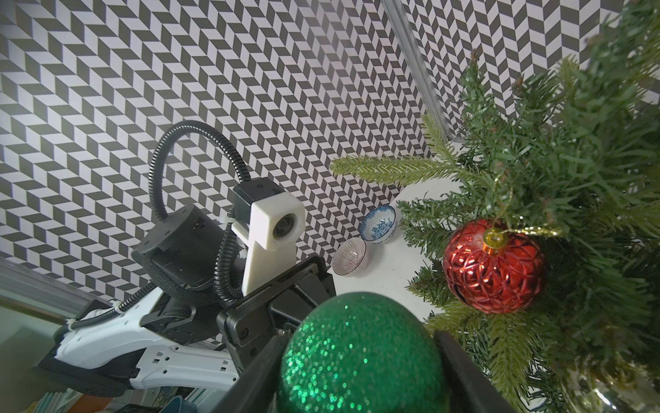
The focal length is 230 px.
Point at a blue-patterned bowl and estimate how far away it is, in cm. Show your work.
Location: (376, 227)
Edges: (368, 241), (391, 206)
Apparent size = sqrt((391 - 368)^2 + (241 - 206)^2) = 42 px
True size: about 12.5 cm
Distance from the camera = focal length * true size / apparent size = 230 * 12.5 / 42 = 68.5 cm
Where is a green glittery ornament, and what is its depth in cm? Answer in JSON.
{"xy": [361, 360], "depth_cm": 6.7}
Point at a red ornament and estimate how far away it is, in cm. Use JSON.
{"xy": [493, 263], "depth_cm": 12.6}
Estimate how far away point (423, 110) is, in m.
0.779
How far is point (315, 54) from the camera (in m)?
0.582
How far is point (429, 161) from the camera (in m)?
0.200
